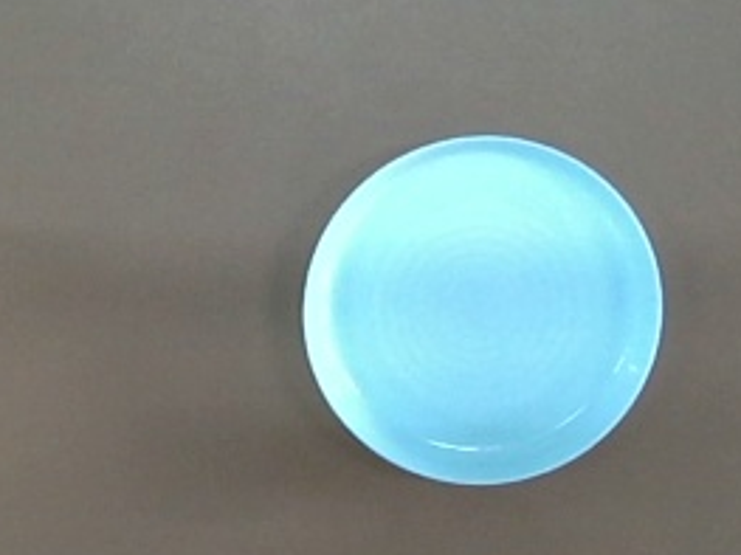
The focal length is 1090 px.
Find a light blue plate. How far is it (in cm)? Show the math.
Position in the image: (483, 283)
Endpoints: (357, 435), (608, 184)
Apparent size = sqrt((608 - 357)**2 + (435 - 184)**2) = 355 px
Physical size ~ 18.3 cm
Depth = focal length * physical size / apparent size = 1090 * 18.3 / 355 = 56.2 cm
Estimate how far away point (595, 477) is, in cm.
59.7
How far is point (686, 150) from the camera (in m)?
0.56
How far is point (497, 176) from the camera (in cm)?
55.5
